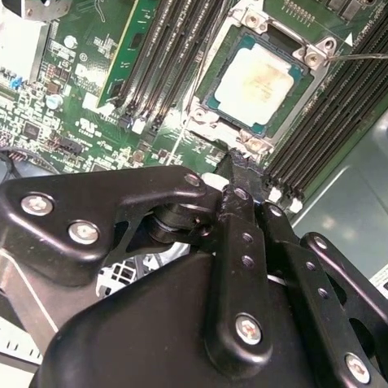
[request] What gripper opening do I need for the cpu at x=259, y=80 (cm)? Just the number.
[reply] 4.4
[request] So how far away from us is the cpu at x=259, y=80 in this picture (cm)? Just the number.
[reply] 21.4
